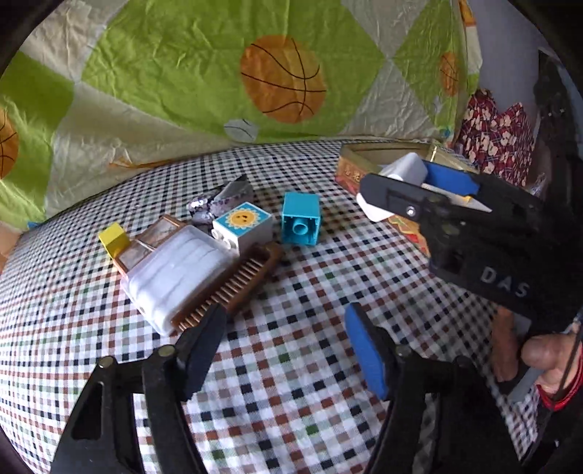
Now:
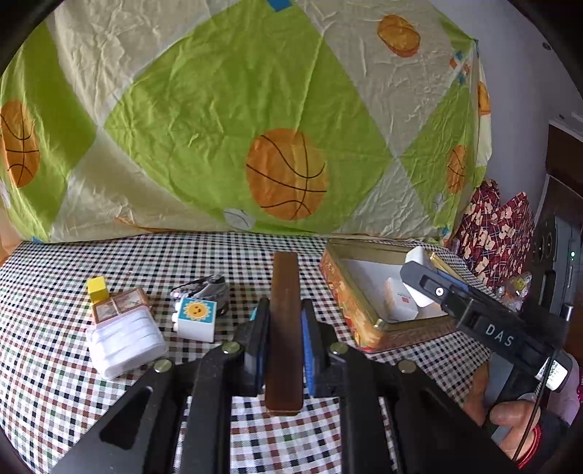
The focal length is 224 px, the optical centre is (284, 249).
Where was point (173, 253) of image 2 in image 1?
[179, 177]
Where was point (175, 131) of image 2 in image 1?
[160, 56]
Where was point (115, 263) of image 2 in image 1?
[119, 205]
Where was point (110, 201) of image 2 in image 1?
[102, 145]
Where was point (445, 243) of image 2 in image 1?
[449, 145]
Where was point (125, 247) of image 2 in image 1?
[126, 189]
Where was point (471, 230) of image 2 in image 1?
[473, 135]
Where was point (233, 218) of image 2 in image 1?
[235, 132]
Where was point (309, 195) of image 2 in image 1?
[309, 95]
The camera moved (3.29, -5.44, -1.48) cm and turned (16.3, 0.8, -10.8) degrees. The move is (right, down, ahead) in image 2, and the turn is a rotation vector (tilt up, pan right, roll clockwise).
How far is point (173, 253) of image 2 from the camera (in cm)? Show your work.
Match in image 1: (179, 177)
Lens distortion: too large to triangulate
Estimated depth ≈ 32.6 cm
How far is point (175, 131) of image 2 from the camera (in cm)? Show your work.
Match in image 1: (160, 56)
Lens distortion: too large to triangulate
Estimated depth ≈ 25.5 cm
